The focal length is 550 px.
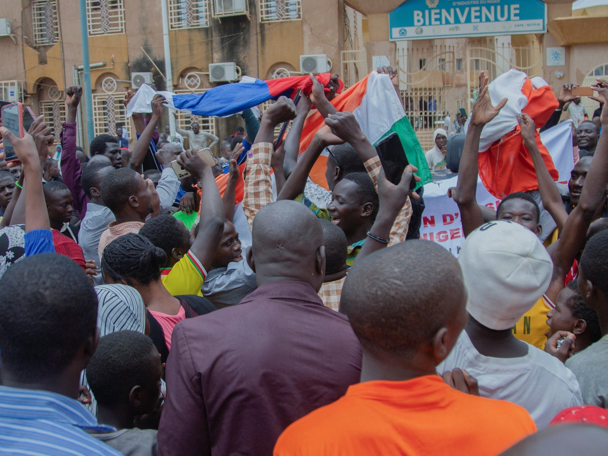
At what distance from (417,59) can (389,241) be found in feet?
62.2

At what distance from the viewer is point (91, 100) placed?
11570mm

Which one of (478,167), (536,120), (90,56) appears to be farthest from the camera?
(90,56)

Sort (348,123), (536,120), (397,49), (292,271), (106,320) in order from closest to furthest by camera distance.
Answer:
(292,271), (106,320), (348,123), (536,120), (397,49)

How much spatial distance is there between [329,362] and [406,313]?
1.41 ft

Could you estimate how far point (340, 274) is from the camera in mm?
2588

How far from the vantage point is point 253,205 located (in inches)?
120

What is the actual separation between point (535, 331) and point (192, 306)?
167cm

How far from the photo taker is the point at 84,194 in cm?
501

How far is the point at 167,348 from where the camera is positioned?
96.6 inches

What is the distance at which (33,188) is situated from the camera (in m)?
2.45

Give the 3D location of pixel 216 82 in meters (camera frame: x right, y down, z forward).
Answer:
(-2.61, -4.33, 16.42)

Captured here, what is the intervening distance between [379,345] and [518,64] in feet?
77.2

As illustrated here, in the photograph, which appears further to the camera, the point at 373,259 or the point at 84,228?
the point at 84,228

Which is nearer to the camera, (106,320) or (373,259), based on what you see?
(373,259)

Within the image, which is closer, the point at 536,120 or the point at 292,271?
the point at 292,271

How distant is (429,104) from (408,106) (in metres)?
1.56

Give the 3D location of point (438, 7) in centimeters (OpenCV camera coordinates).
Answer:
(237, -389, 977)

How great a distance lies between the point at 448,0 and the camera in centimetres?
967

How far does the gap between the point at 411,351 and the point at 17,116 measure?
267cm

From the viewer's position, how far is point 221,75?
16.2 meters

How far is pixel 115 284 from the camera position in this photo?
2.33 meters

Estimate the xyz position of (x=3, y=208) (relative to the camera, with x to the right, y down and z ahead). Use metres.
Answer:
(-2.50, -0.16, 4.60)
